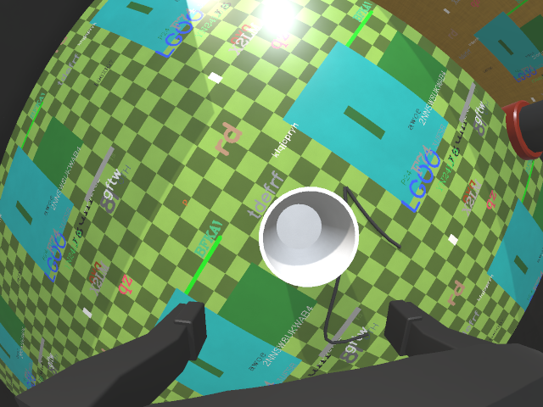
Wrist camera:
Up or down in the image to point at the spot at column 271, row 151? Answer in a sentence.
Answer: It has to go up to point at the spot at column 271, row 151.
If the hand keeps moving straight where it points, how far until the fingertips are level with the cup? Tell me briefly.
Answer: 168 millimeters ahead.
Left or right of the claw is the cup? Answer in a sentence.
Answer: It's right for the cup.
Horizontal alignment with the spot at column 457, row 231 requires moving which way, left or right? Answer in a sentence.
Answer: I'm going with right.
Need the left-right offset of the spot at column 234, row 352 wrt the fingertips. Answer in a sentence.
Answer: It's 54 millimeters left.
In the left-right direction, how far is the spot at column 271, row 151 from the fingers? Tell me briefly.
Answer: About 12 millimeters left, I think.
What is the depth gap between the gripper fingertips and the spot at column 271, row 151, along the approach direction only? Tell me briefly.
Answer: Something like 173 millimeters.
